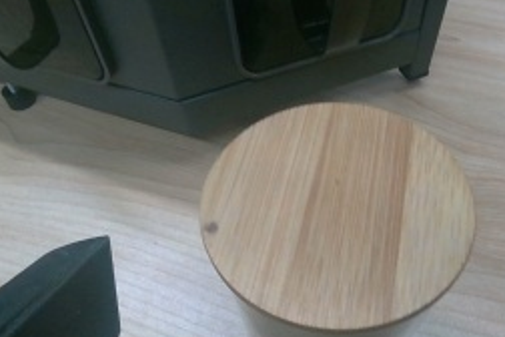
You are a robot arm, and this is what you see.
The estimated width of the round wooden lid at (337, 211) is 6cm.
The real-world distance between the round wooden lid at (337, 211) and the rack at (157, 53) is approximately 10cm.
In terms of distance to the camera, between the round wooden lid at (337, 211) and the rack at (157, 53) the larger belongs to the rack.
